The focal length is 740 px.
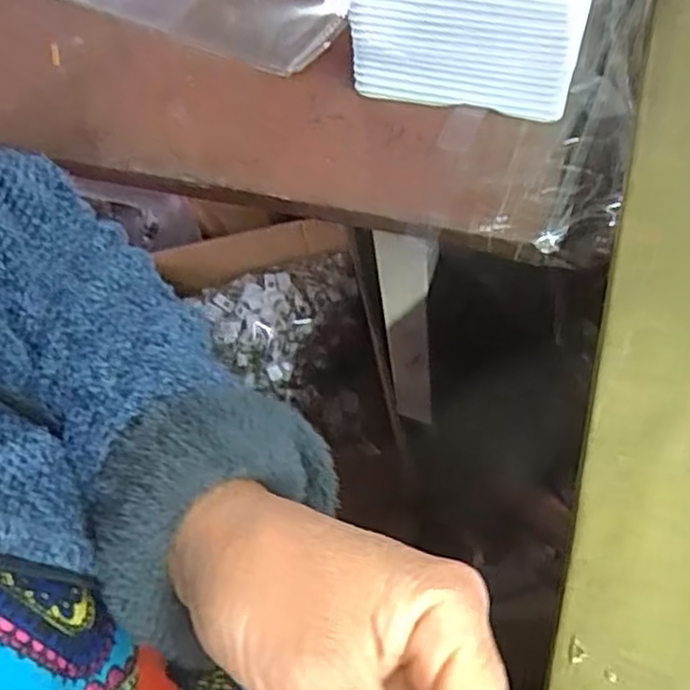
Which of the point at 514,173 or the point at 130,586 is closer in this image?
the point at 130,586

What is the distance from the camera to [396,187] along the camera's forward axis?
16.59 inches

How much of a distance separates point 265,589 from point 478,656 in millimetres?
61

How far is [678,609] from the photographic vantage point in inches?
9.88

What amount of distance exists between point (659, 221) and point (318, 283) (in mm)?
653

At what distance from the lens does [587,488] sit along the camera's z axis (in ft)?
0.91

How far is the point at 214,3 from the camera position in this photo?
0.53 metres

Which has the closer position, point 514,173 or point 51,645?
point 51,645

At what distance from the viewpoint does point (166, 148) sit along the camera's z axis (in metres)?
0.46

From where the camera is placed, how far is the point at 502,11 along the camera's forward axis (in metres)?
0.38

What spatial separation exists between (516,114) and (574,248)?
9.6cm

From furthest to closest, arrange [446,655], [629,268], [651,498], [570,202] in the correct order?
1. [570,202]
2. [629,268]
3. [651,498]
4. [446,655]

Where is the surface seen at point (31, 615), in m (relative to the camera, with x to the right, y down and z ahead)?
(-0.096, 0.084, 0.236)

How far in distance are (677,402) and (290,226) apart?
722 mm

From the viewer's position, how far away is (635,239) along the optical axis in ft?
1.09

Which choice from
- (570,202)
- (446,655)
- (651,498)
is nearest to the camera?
(446,655)

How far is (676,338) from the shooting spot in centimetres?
30.3

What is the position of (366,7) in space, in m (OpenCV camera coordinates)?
(0.013, -0.185, 0.408)

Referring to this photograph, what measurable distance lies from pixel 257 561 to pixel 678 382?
188 mm

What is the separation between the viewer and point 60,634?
0.795ft

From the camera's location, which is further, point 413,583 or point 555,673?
point 555,673

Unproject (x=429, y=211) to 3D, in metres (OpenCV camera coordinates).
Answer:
(0.048, -0.073, 0.405)

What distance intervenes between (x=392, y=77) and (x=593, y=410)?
0.816 feet
